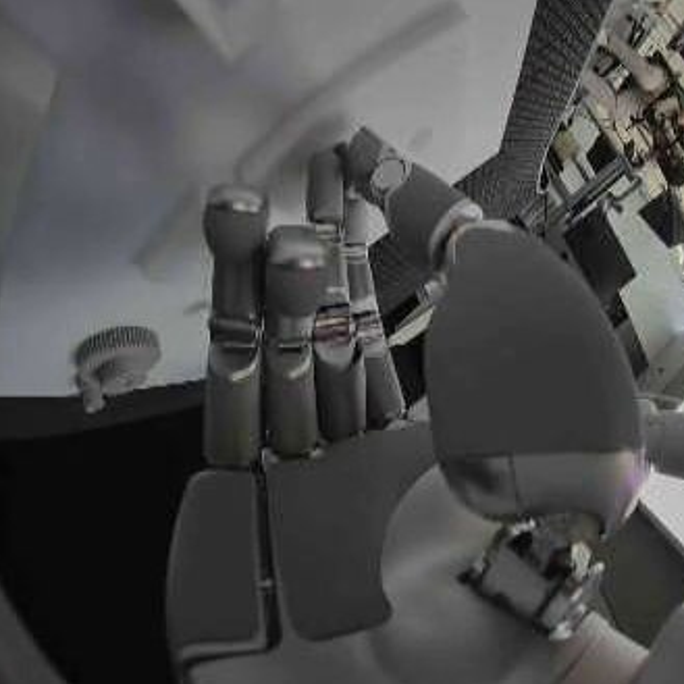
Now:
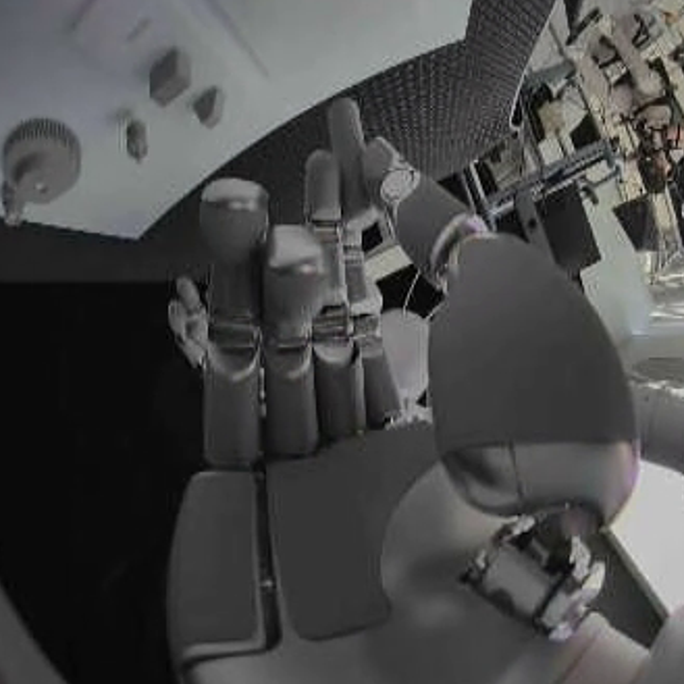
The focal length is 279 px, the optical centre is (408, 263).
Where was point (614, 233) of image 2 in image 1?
[643, 237]
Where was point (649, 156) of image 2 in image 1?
[665, 151]
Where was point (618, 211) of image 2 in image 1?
[644, 213]
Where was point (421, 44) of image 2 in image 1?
[462, 170]
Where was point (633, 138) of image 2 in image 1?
[646, 137]
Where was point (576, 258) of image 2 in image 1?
[612, 282]
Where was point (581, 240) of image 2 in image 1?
[614, 261]
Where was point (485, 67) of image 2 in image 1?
[515, 160]
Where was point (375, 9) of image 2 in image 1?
[424, 164]
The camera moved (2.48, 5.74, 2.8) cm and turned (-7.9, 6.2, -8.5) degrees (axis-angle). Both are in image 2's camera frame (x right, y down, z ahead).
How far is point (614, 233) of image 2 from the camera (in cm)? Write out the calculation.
Same point in image 1: (643, 237)
Lens distortion: too large to triangulate
Depth ~ 318.7 cm
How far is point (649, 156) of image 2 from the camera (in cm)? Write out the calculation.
Same point in image 1: (665, 151)
Lens distortion: too large to triangulate
Depth ~ 195.7 cm
